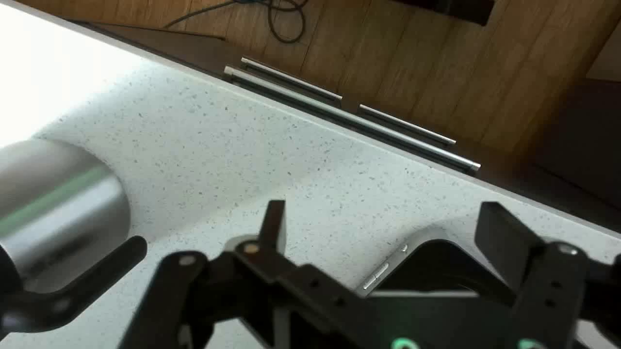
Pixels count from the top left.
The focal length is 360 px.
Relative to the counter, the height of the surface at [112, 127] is 0.0 cm.
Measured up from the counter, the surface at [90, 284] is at 12.6 cm.
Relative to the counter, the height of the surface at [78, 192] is 5.8 cm.
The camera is 35.4 cm above the counter.
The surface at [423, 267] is 2.5 cm above the counter.
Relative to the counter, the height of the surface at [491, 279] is 2.8 cm.
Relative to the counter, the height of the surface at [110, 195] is 2.9 cm.
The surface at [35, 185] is 8.4 cm above the counter.
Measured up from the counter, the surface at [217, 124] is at 0.0 cm.
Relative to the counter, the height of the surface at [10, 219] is 12.2 cm.
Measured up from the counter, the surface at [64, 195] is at 7.2 cm.
